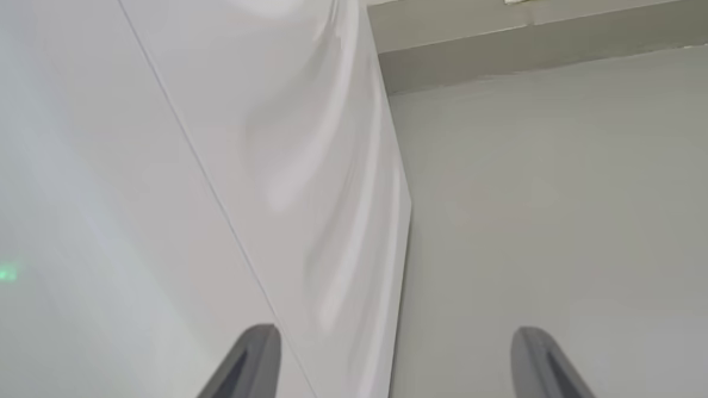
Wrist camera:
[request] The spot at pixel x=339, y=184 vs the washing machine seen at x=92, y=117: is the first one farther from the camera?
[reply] Yes
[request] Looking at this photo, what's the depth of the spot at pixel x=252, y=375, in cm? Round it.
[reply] 9 cm
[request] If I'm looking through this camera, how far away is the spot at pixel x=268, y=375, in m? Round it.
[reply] 0.09 m
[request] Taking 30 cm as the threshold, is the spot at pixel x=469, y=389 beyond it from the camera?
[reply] Yes
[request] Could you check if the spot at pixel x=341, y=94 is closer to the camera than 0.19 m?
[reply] No
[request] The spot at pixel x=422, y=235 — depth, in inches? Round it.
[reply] 27 in
